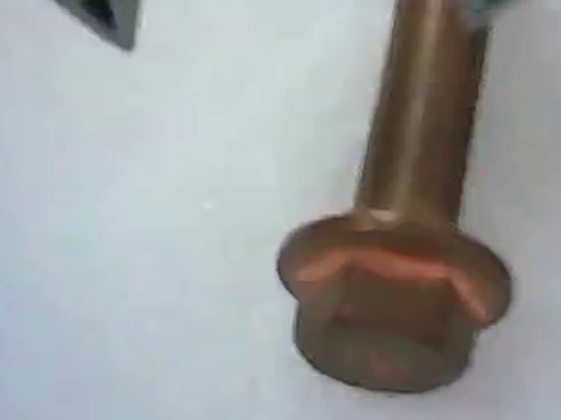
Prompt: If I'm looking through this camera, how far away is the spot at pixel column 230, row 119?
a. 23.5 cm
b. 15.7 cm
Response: b

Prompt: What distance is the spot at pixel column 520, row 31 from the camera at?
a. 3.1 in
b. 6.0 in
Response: b

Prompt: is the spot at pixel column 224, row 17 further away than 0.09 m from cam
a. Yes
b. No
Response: a

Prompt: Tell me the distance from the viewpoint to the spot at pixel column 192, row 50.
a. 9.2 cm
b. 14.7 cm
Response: b

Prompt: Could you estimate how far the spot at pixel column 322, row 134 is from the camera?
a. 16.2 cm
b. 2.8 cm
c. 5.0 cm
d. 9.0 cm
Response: a

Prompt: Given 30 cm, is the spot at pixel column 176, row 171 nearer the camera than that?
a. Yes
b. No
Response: a

